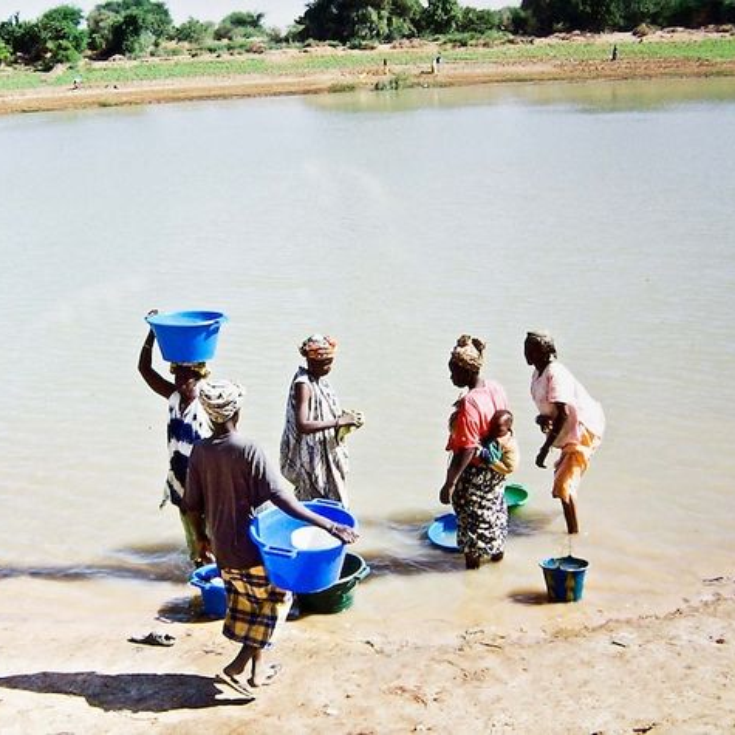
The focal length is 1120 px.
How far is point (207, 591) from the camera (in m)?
5.488
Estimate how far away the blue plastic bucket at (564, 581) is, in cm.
555.9
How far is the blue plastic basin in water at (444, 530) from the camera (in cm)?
654.7
